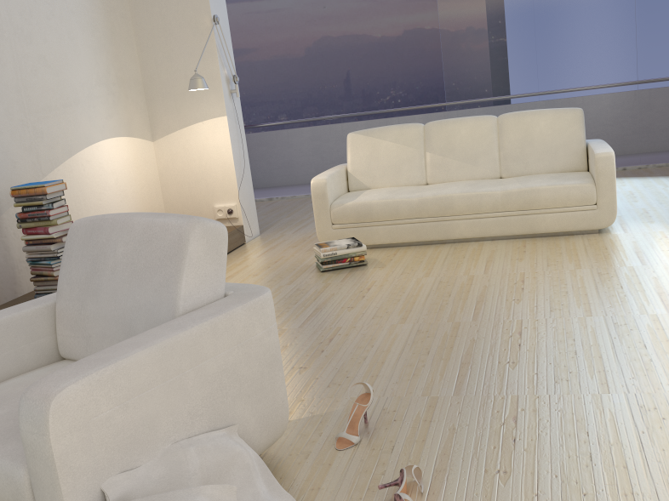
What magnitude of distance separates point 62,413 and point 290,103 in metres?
11.9

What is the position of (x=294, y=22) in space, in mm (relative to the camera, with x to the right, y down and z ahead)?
(-695, -3927, 13086)

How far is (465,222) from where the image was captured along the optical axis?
214 inches

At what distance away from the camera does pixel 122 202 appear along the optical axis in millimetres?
5974

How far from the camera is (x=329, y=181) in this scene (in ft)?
18.7

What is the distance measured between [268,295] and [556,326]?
5.37 ft

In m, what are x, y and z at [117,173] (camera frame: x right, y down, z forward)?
(-1.70, -0.60, 5.93)

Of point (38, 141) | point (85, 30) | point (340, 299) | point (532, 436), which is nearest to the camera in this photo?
point (532, 436)

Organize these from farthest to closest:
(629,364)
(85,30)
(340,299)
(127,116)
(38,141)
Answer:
1. (127,116)
2. (85,30)
3. (38,141)
4. (340,299)
5. (629,364)

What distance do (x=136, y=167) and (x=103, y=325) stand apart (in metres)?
3.98

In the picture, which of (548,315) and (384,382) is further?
(548,315)

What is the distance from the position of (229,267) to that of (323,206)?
2.76 ft

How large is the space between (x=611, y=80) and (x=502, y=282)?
453cm

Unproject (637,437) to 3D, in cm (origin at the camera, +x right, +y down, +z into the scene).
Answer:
(95, 59, 235)

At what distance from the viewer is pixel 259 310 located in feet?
7.72

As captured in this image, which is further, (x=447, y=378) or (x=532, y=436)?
(x=447, y=378)

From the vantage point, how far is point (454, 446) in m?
2.45

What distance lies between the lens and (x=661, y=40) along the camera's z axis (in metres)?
7.69

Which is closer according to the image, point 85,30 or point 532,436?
point 532,436

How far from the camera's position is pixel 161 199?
659cm

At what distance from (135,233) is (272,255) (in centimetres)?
344

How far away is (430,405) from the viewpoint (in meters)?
2.78

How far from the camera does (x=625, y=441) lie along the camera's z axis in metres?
2.34
